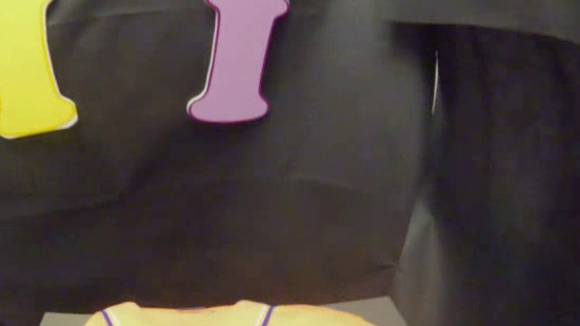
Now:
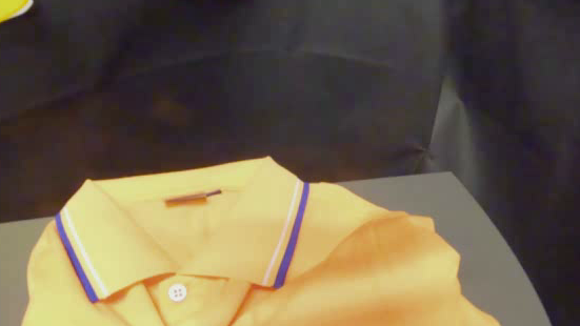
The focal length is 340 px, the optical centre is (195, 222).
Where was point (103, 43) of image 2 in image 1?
[131, 163]
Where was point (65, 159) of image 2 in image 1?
[88, 258]
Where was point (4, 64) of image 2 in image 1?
[45, 167]
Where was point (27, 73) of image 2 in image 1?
[64, 178]
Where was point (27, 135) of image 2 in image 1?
[57, 229]
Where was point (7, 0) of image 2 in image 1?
[57, 112]
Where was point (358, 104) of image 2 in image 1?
[339, 225]
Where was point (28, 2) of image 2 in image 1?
[74, 118]
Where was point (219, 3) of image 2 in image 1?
[229, 131]
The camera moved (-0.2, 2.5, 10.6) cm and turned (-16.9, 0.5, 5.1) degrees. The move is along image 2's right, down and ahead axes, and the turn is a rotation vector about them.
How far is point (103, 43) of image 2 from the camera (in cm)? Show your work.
In image 1: (131, 163)
Lens distortion: too large to triangulate
Depth by eye ~ 40.2 cm
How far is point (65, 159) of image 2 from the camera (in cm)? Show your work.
In image 1: (88, 258)
Lens distortion: too large to triangulate
Depth by eye ~ 54.7 cm
